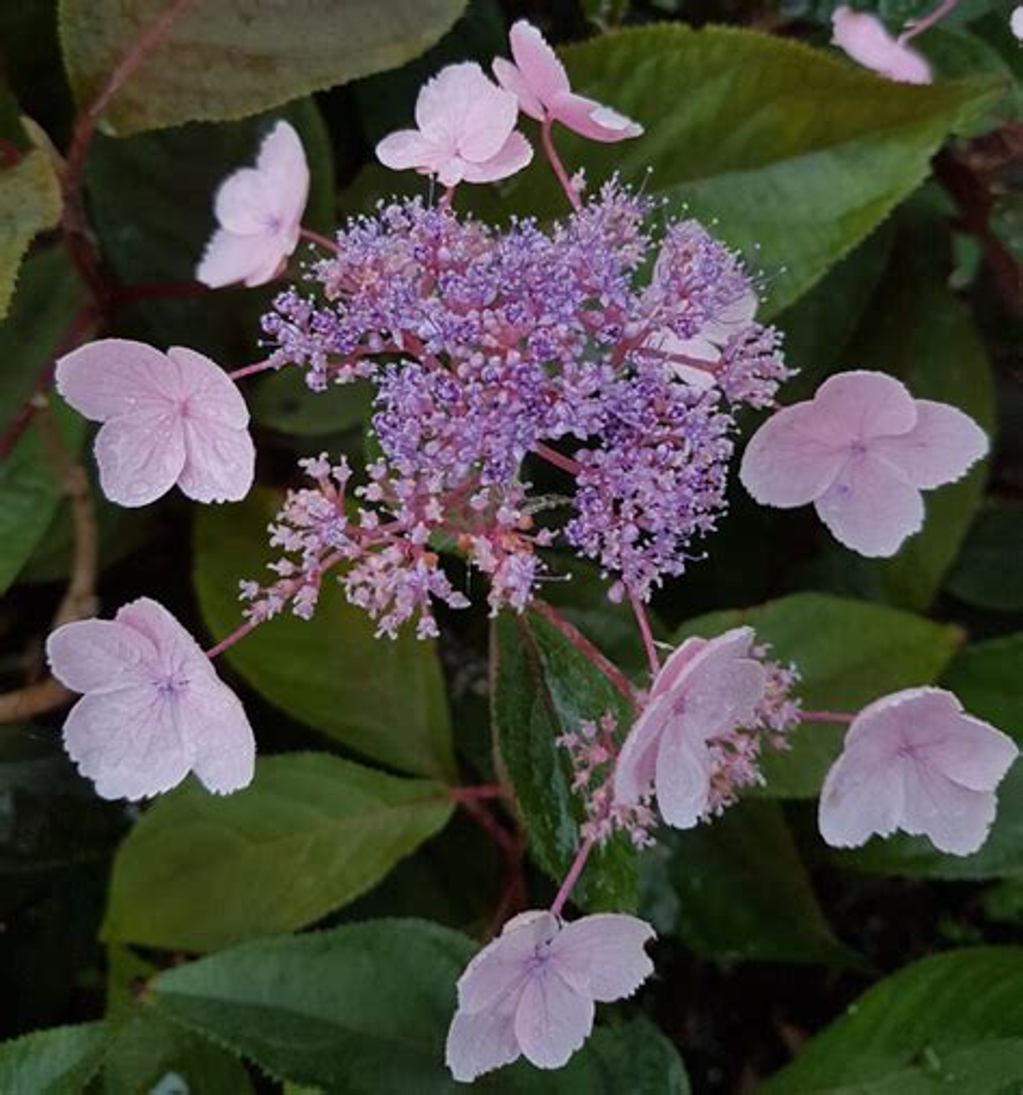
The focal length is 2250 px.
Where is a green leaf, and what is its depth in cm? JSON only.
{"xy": [760, 139], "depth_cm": 33.2}
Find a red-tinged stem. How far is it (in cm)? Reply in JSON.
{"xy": [588, 649], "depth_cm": 29.1}
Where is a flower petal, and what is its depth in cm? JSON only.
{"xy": [128, 741], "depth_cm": 28.4}
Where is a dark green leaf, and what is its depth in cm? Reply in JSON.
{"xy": [264, 854], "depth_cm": 34.4}
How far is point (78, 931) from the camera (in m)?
0.371
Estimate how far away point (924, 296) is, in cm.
38.5
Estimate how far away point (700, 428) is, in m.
0.276
